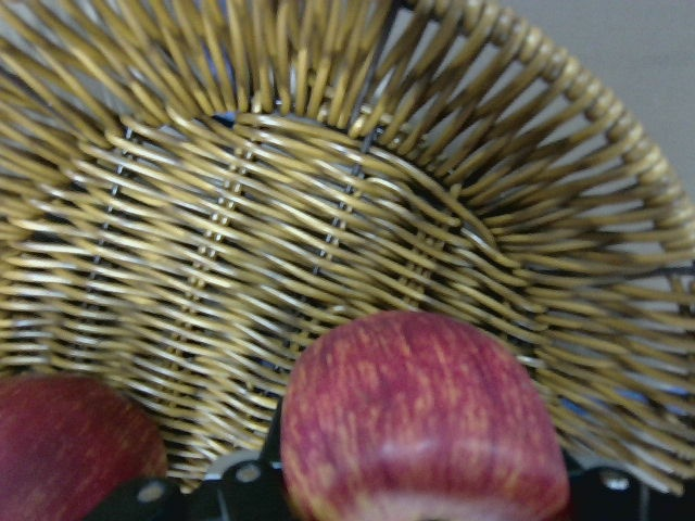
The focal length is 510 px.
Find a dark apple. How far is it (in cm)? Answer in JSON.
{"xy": [416, 420], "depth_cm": 10.9}
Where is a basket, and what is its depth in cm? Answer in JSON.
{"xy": [237, 178], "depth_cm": 16.0}
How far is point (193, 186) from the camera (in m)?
0.16
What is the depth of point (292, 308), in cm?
17.6
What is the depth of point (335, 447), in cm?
10.9
